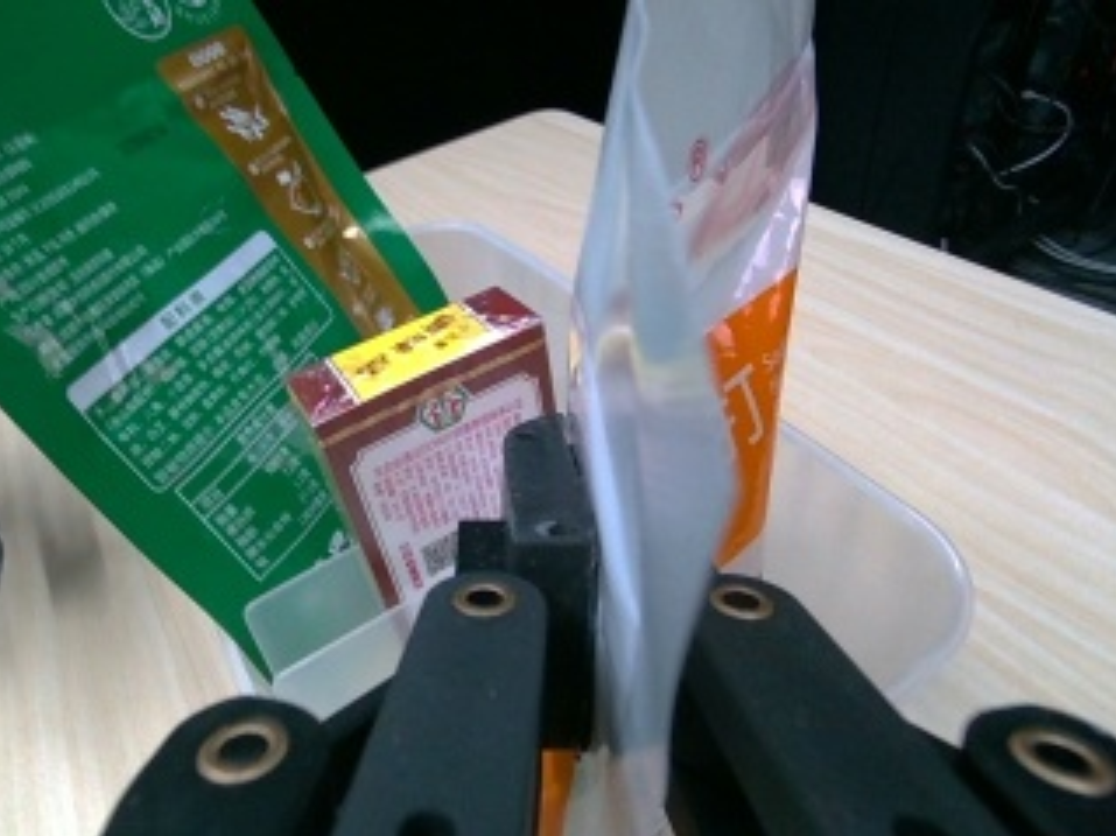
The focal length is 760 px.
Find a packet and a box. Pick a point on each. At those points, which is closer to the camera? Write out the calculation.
Packet: at (75, 166), depth ≈ 20.1 cm
Box: at (414, 400), depth ≈ 16.7 cm
Comparison: 16.7 < 20.1
Closer: box
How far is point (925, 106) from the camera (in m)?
1.14
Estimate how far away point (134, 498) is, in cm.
20.0
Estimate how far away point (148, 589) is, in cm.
30.1
